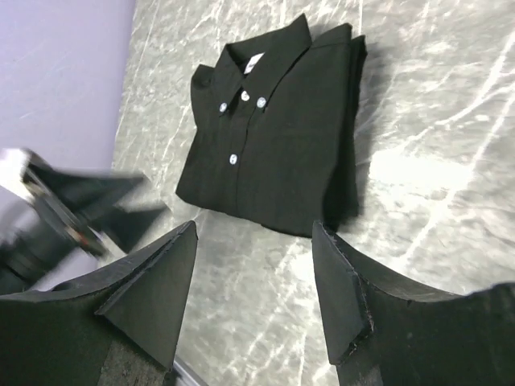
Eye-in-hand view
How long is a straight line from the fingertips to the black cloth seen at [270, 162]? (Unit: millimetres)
202 millimetres
